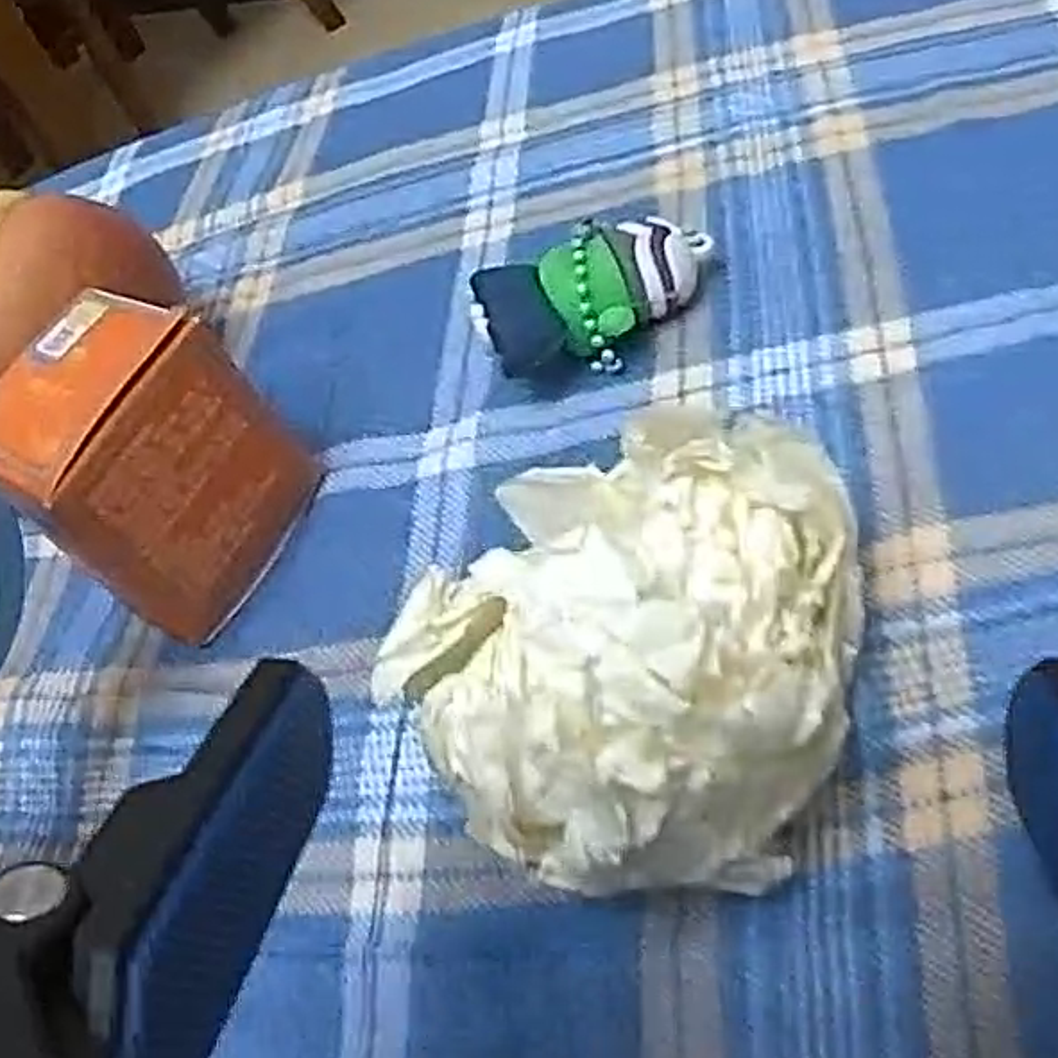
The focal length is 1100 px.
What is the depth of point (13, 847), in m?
0.175
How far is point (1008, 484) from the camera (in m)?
0.170
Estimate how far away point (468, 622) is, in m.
0.133
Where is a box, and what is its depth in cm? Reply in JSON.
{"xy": [124, 423], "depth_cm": 17.3}
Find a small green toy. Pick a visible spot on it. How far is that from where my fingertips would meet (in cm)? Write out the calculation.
Where the fingertips would meet: pixel (669, 690), depth ≈ 12.9 cm
Small green toy: pixel (563, 310), depth ≈ 20.6 cm
Forward = object depth - fingertip depth = 20.6 - 12.9 = 7.7 cm
Right of the fingertips ≈ -1.9 cm
Down from the fingertips ≈ -5.1 cm
Distance = sqrt(forward^2 + right^2 + down^2) = sqrt(7.7^2 + (-1.9)^2 + (-5.1)^2) = 9.4 cm
